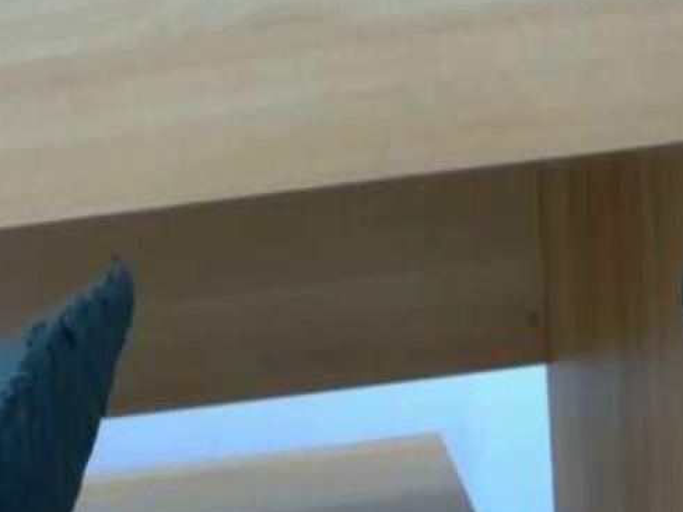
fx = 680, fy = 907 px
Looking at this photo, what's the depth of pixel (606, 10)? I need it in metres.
It's about 0.230 m away.
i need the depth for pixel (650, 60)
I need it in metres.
Maybe 0.231 m.
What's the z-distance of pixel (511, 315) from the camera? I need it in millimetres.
Looks like 641 mm.
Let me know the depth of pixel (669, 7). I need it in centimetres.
Maybe 22.9 cm.
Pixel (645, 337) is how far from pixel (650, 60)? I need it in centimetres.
I get 21.8 cm.
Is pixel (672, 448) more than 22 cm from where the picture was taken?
Yes
